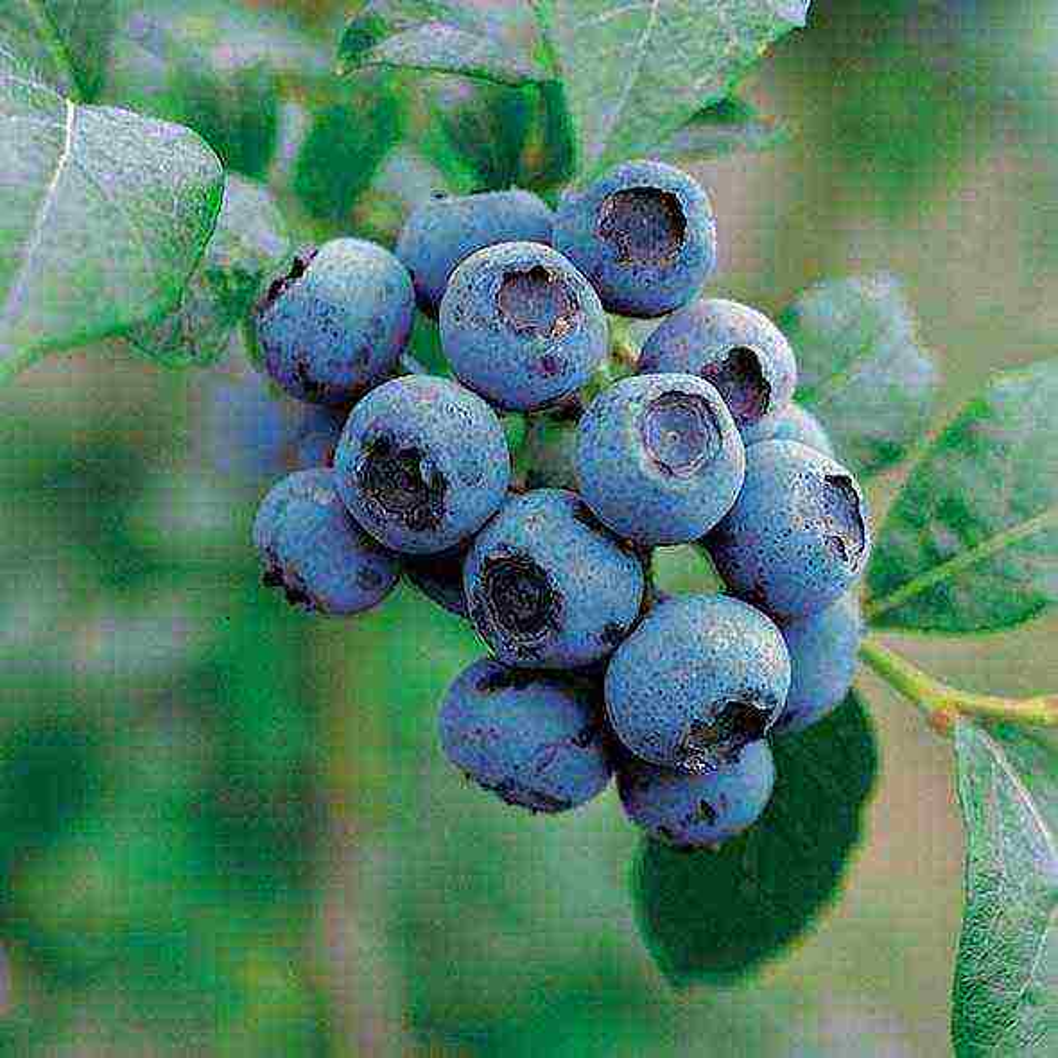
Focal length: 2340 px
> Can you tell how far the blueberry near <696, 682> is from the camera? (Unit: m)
0.186 m.
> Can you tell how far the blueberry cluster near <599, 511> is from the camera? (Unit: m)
0.188 m.
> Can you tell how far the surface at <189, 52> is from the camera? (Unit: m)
0.234 m.
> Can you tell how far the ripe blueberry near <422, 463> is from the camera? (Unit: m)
0.185 m.
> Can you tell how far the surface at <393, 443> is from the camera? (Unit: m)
0.187 m.
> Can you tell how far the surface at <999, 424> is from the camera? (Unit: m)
0.232 m.
